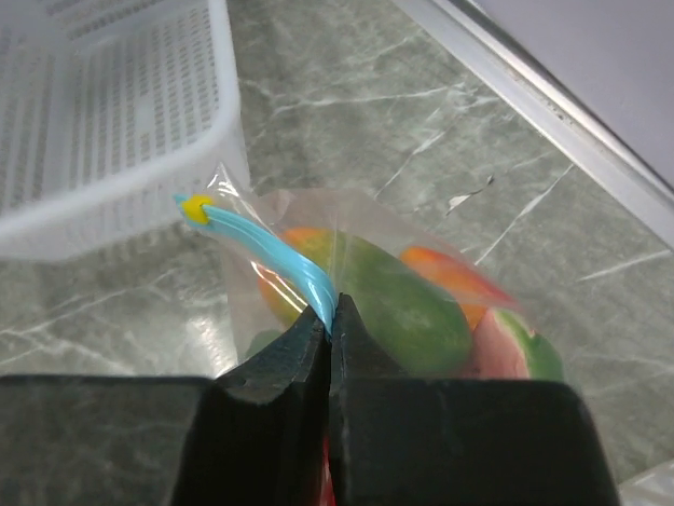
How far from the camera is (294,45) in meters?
0.427

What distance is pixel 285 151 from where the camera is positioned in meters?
0.391

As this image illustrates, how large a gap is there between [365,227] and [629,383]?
216 mm

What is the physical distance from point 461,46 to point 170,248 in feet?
1.064

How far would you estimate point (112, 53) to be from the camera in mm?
484

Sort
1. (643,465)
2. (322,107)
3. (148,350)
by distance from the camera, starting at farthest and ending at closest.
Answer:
(322,107), (148,350), (643,465)

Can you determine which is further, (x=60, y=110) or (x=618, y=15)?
(x=60, y=110)

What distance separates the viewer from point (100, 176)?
433mm

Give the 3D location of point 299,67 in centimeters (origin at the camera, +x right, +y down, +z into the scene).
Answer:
(-3.7, -18.3, 41.7)

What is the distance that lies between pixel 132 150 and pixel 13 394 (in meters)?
0.455

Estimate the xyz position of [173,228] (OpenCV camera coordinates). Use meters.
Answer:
(-0.151, -0.023, 0.394)

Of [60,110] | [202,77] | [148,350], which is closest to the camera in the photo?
[148,350]

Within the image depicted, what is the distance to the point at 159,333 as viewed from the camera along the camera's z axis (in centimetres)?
36.5

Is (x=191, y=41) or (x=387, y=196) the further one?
(x=191, y=41)

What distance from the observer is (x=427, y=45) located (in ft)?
1.284

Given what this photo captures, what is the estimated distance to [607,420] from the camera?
27.2 cm

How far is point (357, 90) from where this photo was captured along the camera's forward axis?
39.4 centimetres

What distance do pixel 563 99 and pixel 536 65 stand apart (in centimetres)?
4.2

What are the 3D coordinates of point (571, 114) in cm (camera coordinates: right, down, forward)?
(19.9, -11.7, 35.1)

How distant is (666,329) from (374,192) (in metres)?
0.232

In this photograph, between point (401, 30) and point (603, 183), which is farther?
point (401, 30)

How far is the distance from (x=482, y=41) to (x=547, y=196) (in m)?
0.166

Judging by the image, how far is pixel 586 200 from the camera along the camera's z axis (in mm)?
316
